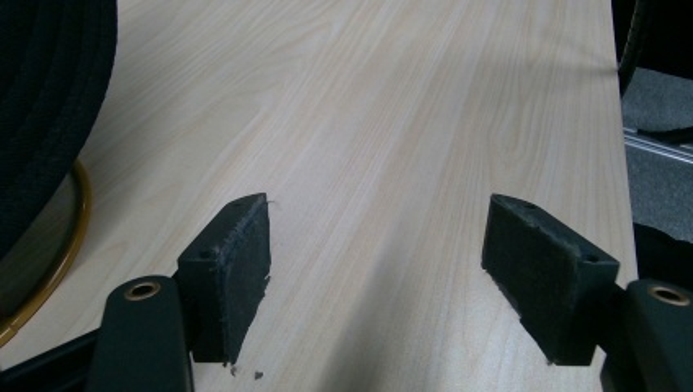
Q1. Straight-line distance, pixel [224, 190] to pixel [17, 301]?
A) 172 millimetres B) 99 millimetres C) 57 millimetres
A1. B

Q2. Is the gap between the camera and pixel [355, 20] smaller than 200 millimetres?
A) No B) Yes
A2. A

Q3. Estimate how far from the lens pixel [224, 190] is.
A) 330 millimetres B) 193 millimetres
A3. B

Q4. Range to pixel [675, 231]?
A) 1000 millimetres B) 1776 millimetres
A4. A

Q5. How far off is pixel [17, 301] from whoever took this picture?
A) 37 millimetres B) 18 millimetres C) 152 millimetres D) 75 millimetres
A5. C

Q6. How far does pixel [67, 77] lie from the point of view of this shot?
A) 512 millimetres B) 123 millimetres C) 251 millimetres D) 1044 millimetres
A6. B

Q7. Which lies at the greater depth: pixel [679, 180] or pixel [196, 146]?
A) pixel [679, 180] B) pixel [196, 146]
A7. A

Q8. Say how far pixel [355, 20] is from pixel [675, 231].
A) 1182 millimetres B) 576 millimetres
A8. A

